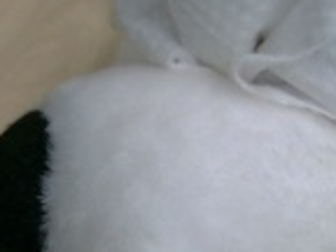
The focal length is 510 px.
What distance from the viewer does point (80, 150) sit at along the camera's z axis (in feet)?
0.420

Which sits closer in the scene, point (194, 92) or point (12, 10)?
point (194, 92)

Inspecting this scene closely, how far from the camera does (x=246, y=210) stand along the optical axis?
12.4cm

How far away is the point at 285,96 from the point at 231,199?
0.038 metres

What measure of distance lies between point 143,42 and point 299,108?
5.1 centimetres

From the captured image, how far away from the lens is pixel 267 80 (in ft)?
0.496

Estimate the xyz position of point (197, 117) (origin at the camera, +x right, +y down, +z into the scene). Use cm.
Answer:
(0.8, -0.2, 14.2)

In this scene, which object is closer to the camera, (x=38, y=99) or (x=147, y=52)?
(x=147, y=52)

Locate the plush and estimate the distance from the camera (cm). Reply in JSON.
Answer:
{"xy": [227, 197], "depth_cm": 12.7}

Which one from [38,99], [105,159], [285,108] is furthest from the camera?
[38,99]

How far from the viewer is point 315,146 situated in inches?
5.48

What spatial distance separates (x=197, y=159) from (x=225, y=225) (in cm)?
3.1

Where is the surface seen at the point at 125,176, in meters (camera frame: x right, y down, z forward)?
(-0.010, 0.012, 0.116)

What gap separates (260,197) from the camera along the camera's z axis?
12.8 cm

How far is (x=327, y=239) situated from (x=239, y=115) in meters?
0.048

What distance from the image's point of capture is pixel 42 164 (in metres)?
0.131

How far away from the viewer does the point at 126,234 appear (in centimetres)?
10.1

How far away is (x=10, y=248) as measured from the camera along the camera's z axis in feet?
0.380
